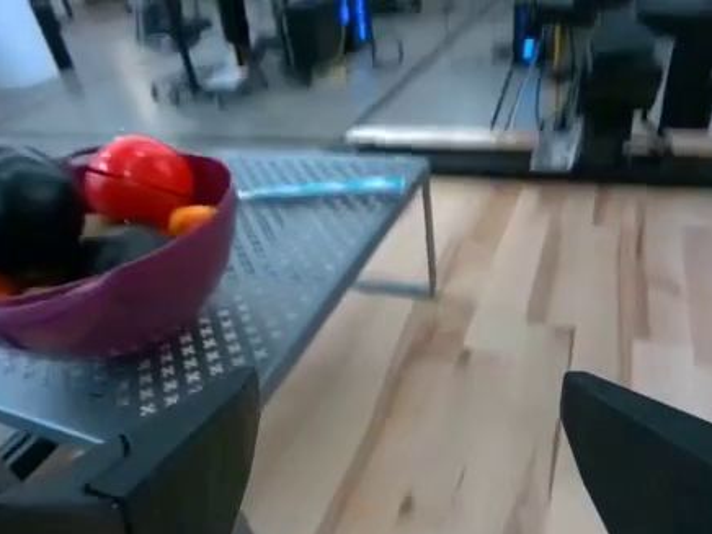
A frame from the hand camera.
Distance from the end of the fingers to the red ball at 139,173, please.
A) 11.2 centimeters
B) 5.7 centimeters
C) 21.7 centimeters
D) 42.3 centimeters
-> C)
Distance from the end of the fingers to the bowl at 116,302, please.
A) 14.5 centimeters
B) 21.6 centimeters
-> A)
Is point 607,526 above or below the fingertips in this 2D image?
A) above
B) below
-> B)
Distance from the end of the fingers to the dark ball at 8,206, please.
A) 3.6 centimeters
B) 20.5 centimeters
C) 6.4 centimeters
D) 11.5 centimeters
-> B)
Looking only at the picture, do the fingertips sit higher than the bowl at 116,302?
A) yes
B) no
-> B)
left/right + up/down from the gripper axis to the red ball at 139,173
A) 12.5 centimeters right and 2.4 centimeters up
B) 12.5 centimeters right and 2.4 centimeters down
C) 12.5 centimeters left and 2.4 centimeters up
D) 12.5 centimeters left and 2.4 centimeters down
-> C)
